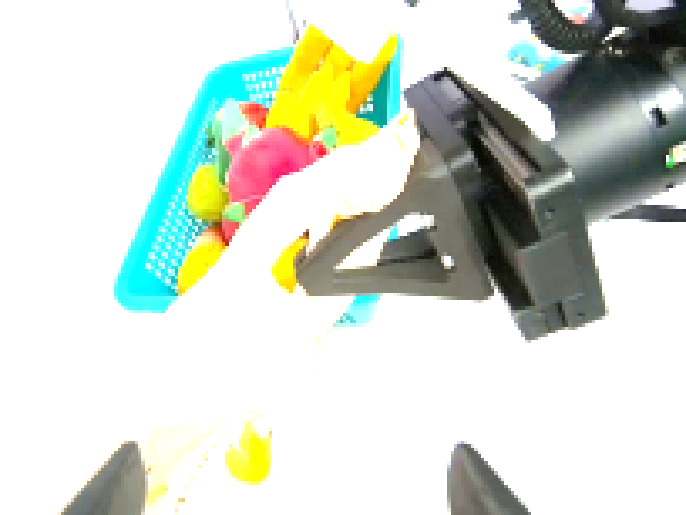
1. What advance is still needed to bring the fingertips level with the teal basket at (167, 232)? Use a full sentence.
Along the gripper's pointing direction, the teal basket at (167, 232) lies ahead of the fingertips by 36.1 cm.
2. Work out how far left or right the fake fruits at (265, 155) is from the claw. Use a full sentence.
Centering the tool tip on the fake fruits at (265, 155) calls for a sideways translation of 2.4 cm to the left.
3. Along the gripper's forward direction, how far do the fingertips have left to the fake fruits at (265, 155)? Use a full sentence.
The fake fruits at (265, 155) lies ahead of the gripper tips, along the gripper axis, by 30.3 cm.
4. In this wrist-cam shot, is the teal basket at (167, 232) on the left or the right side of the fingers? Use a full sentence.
Horizontally, the teal basket at (167, 232) is offset from the gripper to the left.
